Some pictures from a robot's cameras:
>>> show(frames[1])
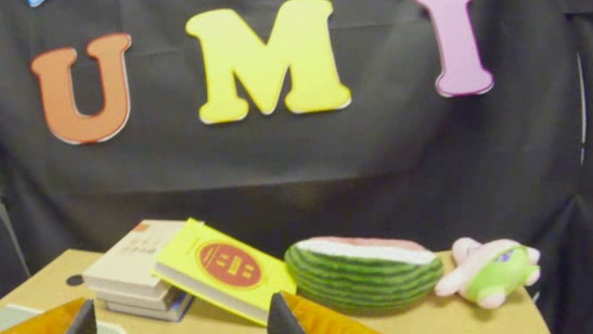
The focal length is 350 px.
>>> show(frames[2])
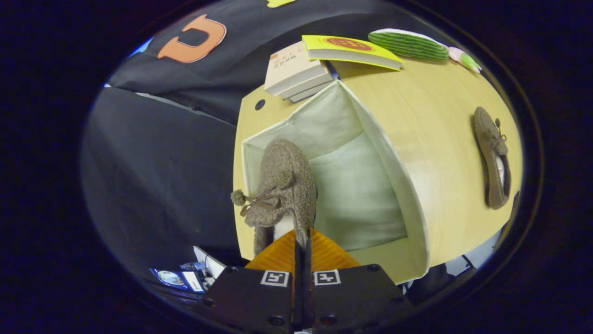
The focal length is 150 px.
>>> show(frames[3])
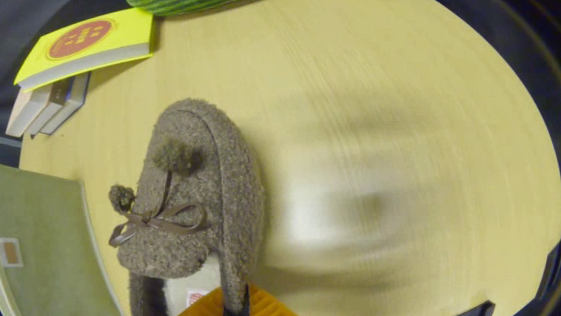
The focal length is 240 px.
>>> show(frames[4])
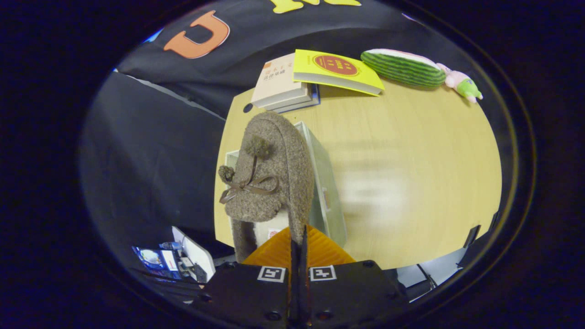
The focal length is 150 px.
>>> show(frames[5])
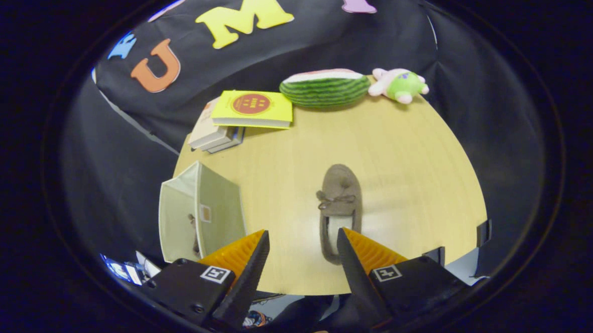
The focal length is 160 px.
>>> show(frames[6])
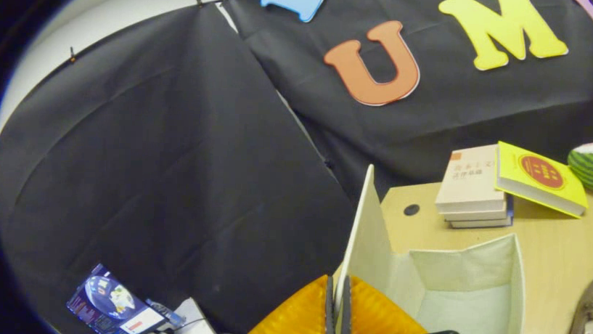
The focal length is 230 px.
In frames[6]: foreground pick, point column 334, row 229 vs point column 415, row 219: point column 415, row 219
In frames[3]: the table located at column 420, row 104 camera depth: 20.8cm
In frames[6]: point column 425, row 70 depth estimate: 59.3cm
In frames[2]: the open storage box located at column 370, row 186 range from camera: 26.7cm
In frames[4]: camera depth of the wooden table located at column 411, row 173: 27.3cm
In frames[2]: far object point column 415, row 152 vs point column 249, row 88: point column 249, row 88
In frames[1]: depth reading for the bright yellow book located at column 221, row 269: 58.1cm
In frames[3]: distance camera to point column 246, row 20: 29.8cm
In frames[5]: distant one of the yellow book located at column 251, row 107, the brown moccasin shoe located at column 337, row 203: the yellow book
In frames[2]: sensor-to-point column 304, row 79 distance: 31.1cm
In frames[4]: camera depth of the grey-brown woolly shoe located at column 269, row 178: 14.2cm
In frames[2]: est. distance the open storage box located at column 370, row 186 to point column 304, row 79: 32.7cm
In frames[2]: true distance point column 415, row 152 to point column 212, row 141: 93.3cm
